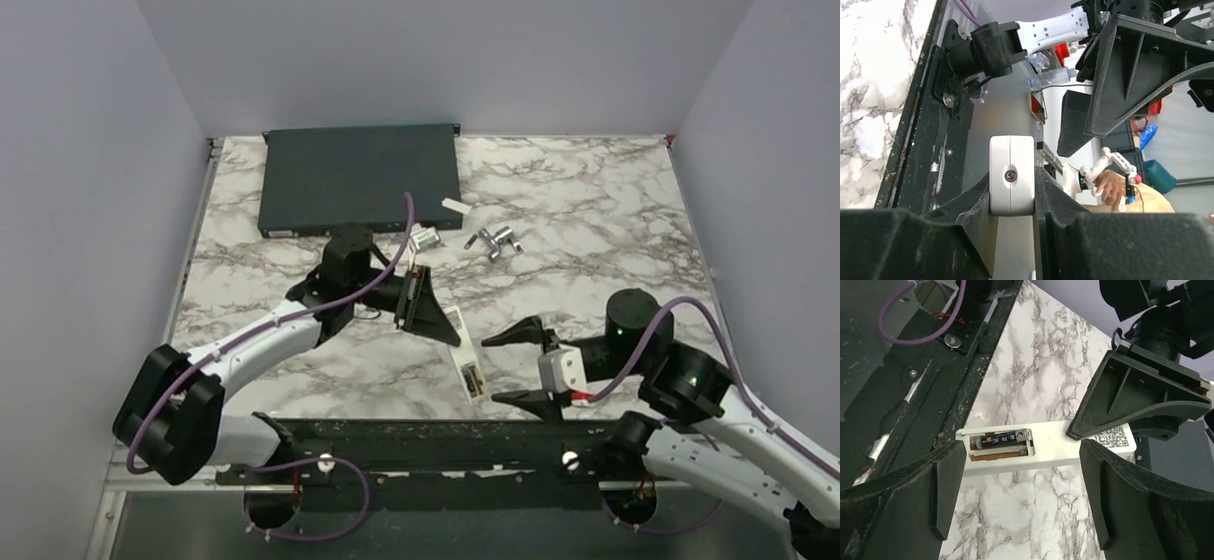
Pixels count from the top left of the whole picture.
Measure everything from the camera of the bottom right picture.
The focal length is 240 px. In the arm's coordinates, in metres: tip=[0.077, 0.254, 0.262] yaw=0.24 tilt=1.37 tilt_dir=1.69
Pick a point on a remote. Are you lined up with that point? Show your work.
Remote: pixel (1056, 447)
Where the gripper would land if it went straight down: (991, 464)
Offset right in the image ≈ 0.046 m
Offset up in the image ≈ 0.015 m
Image right, in the arm's axes = (cos(yaw), sin(yaw)) = (cos(0.24), sin(0.24)) = (0.971, 0.238)
Image up, in the arm's axes = (-sin(yaw), cos(yaw)) = (-0.238, 0.971)
Move = offset right × image right + offset up × image up = 0.046 × (0.971, 0.238) + 0.015 × (-0.238, 0.971) = (0.041, 0.026) m
Target = tip + move = (0.077, 0.254) + (0.041, 0.026) = (0.118, 0.280) m
Length of the move = √(0.041² + 0.026²) = 0.049 m
Lined up (within 0.02 m)? 0.049 ≥ 0.02, so no
